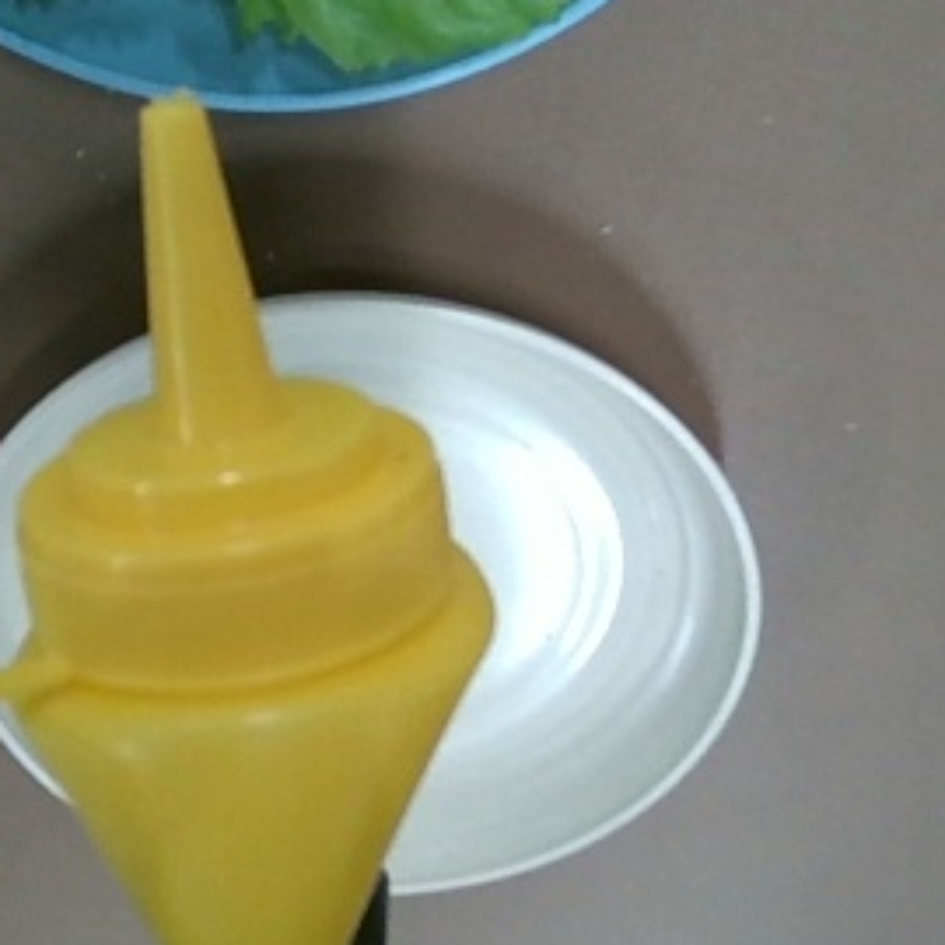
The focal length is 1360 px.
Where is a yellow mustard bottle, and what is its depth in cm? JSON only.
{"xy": [253, 596], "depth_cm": 11.6}
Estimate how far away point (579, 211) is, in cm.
29.6
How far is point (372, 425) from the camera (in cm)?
12.5
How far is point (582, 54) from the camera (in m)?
0.28
